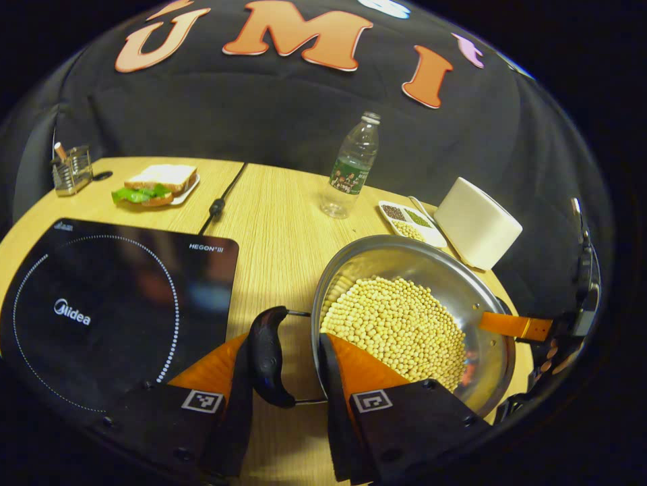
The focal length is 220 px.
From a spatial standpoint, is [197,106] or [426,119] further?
[426,119]

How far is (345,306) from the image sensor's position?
0.706 feet

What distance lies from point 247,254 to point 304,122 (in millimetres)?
466

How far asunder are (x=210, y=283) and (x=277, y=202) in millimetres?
252

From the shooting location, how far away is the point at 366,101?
1.542ft

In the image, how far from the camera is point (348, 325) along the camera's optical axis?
0.20m

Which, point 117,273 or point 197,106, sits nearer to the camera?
point 117,273

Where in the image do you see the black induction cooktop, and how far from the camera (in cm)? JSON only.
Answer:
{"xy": [118, 304], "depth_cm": 10.7}

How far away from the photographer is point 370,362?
103 millimetres

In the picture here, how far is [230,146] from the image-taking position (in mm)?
516

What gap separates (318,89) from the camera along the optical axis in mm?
440

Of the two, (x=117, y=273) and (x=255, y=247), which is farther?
(x=255, y=247)

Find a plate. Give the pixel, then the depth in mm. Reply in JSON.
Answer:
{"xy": [183, 196], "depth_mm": 298}

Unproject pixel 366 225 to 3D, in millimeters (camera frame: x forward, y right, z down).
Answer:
(413, 85, -37)

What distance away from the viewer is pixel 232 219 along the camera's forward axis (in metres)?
0.31

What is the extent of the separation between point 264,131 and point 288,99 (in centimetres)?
12.6

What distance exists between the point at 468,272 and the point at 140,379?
14.93 inches

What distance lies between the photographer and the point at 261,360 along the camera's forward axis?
9.5cm

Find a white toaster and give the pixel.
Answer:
(475, 223)

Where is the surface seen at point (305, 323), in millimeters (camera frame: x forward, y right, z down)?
(206, -16, 93)

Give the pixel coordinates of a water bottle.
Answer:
(352, 165)

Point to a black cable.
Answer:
(220, 202)

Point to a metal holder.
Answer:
(71,169)
